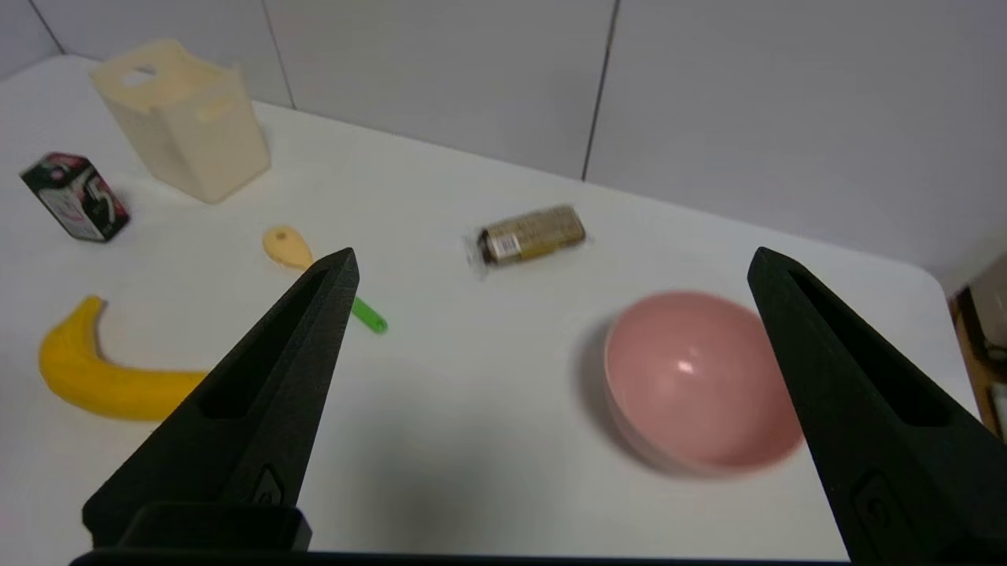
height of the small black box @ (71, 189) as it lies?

It stands 0.079 metres high.

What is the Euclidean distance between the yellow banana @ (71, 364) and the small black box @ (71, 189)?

Roughly 0.177 metres.

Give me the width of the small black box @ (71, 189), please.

0.056 metres or so.

